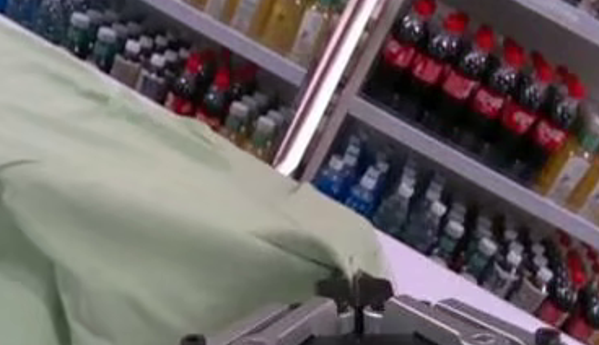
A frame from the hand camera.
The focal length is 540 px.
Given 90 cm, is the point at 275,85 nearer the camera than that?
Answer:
No
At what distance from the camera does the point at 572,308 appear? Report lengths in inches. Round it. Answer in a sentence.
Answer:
In this image, the depth of the point at 572,308 is roughly 44 in.
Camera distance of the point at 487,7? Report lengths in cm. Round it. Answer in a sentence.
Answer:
The range from the camera to the point at 487,7 is 129 cm.
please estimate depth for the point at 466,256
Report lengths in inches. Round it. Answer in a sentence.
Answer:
The point at 466,256 lies at roughly 46 in from the camera.
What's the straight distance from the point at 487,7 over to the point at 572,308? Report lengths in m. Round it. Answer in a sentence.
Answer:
A straight line from the point at 487,7 to the point at 572,308 would be 0.73 m long.
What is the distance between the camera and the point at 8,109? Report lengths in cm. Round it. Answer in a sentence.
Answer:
Relative to the camera, the point at 8,109 sits at a depth of 37 cm.
